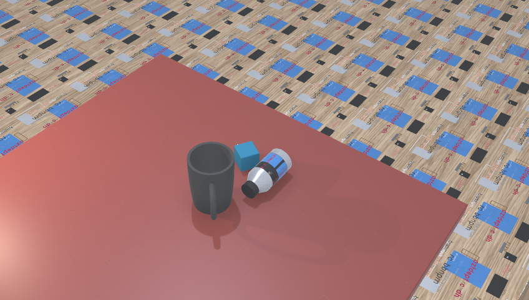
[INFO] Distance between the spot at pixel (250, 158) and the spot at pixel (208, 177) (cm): 15
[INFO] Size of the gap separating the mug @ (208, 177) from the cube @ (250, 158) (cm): 5
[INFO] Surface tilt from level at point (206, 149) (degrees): 90
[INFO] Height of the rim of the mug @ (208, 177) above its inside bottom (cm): 10
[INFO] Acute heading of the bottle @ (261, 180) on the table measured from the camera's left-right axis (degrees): 54
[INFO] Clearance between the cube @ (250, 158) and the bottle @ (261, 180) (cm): 1
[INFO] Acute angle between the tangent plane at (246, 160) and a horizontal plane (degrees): 89
